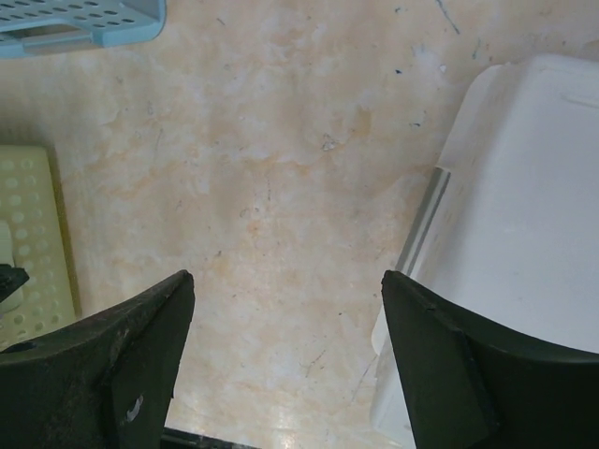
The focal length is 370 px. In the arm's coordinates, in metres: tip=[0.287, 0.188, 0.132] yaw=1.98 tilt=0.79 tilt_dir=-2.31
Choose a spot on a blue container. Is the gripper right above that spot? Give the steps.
Blue container: at (36, 27)
Spot straight below the gripper: (357, 229)
Error right in the image ~ -0.261 m
Error up in the image ~ 0.154 m
Image right, in the arm's axes = (cos(yaw), sin(yaw)) = (cos(1.98), sin(1.98)) = (-0.398, 0.917)
Image up, in the arm's axes = (-sin(yaw), cos(yaw)) = (-0.917, -0.398)
Move = error right * image right + error up * image up = -0.261 * (-0.398, 0.917) + 0.154 * (-0.917, -0.398) = (-0.037, -0.301) m
New position = tip + move = (0.287, 0.188) + (-0.037, -0.301) = (0.250, -0.113) m
Distance to move = sqrt((-0.037)**2 + (-0.301)**2) = 0.303 m
Lined up (within 0.02 m)? 0.303 >= 0.02, so no
